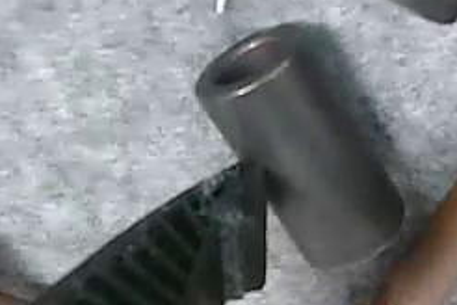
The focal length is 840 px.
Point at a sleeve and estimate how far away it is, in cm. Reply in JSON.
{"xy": [301, 145], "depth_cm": 11.6}
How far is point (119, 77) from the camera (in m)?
0.129
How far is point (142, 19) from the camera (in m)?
0.124
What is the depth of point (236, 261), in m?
0.115
